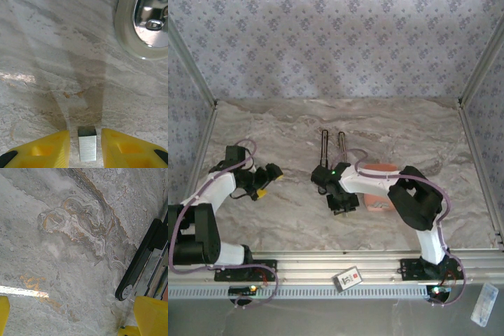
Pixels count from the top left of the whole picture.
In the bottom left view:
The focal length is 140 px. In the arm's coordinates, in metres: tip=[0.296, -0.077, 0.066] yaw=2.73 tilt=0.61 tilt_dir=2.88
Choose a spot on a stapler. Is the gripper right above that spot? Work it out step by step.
Stapler: at (144, 259)
Going straight down, the gripper lands at: (39, 271)
Gap right in the image ≈ 0.180 m
Gap up in the image ≈ -0.027 m, after correcting for the viewing angle (in raw pixels, the point is above the landing spot)
Image right, in the arm's axes = (cos(yaw), sin(yaw)) = (cos(2.73), sin(2.73)) = (-0.916, 0.400)
Image up, in the arm's axes = (-sin(yaw), cos(yaw)) = (-0.400, -0.916)
Move = gap right × image right + gap up × image up = 0.180 × (-0.916, 0.400) + (-0.027) × (-0.400, -0.916) = (-0.154, 0.097) m
Goal = tip + move = (0.296, -0.077) + (-0.154, 0.097) = (0.142, 0.020) m
Length of the move = √((-0.154)² + 0.097²) = 0.182 m
Lined up (within 0.02 m)? 0.182 ≥ 0.02, so no
